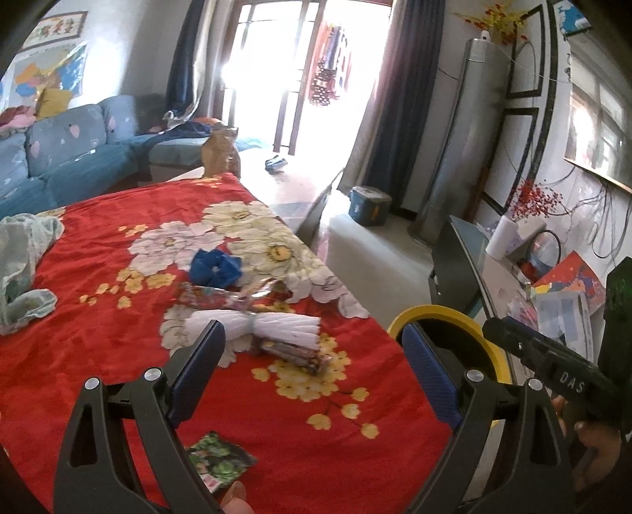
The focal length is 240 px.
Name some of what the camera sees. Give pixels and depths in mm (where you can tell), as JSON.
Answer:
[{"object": "tall glazed balcony door", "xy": [300, 71], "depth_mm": 1923}, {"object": "blue patterned sofa", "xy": [67, 158]}]

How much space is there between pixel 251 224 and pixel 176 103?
2505mm

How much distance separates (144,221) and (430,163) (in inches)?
81.66

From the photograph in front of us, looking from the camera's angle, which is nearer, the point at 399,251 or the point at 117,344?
the point at 117,344

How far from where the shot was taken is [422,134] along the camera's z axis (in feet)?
5.52

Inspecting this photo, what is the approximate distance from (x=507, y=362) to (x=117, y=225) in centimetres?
95.4

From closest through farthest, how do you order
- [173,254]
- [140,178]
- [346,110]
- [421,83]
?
[173,254] < [421,83] < [140,178] < [346,110]

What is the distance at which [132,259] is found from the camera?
0.972ft

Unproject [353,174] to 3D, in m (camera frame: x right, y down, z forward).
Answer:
(0.342, -0.734, 2.005)

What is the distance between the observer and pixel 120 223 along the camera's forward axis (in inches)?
14.29

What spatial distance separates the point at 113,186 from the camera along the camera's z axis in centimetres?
133.9

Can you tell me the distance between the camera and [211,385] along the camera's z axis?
0.19 metres

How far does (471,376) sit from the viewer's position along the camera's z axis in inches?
2.49

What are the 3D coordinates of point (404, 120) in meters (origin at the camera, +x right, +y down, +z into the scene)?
(0.721, -1.111, 1.621)

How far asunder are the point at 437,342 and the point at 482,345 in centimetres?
10.3

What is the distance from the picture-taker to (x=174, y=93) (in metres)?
1.79

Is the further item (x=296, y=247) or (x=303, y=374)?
(x=296, y=247)

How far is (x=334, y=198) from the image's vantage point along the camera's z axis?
218.6cm
